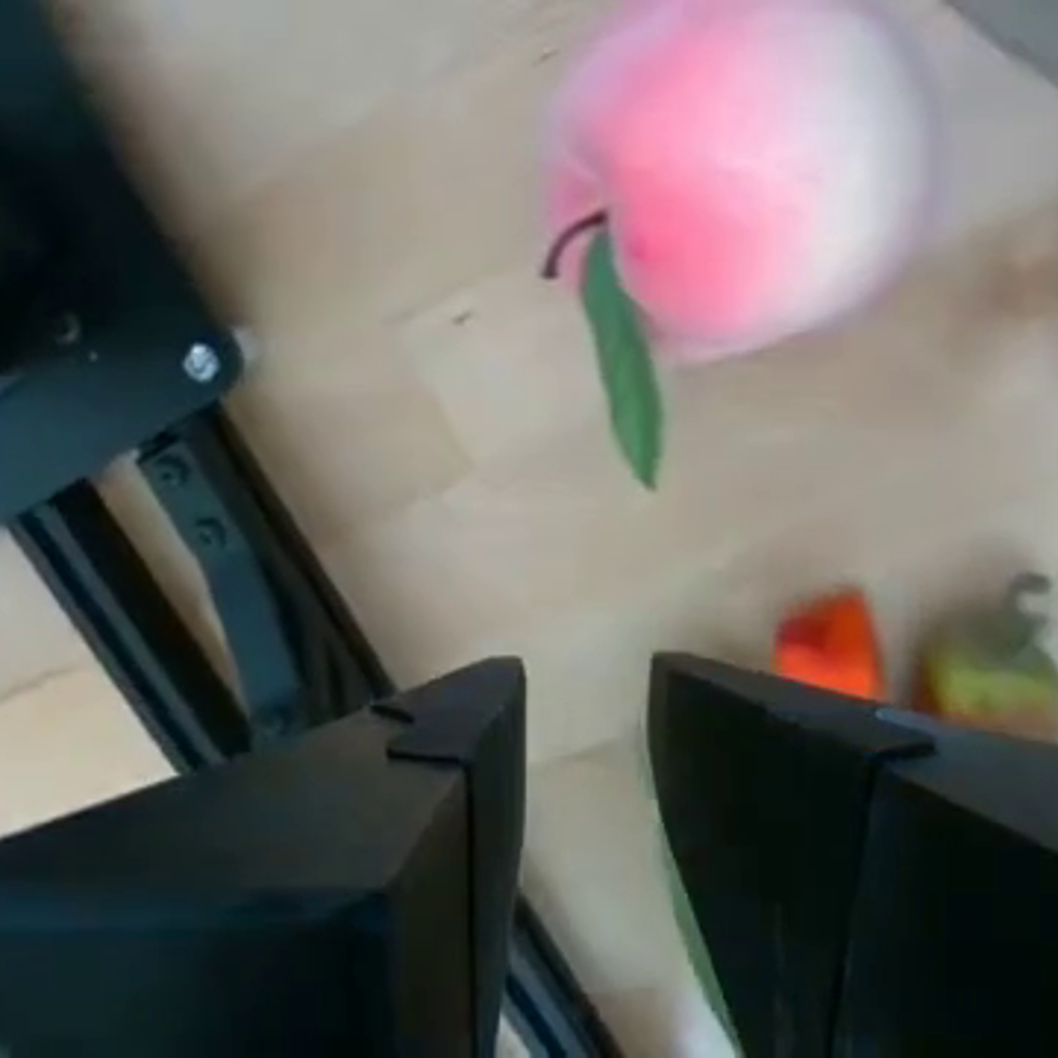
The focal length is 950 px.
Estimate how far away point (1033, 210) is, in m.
0.213
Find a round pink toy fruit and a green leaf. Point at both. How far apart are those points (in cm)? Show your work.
Round pink toy fruit: pixel (742, 107), depth ≈ 21.3 cm
Green leaf: pixel (630, 377), depth ≈ 25.4 cm
Gap across the image ≈ 5.8 cm
Depth gap = 25.4 - 21.3 = 4.1 cm
Distance = sqrt(gap across the image^2 + depth gap^2) = sqrt(5.8^2 + 4.1^2) = 7.1 cm
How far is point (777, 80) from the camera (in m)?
0.210
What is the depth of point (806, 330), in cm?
23.7
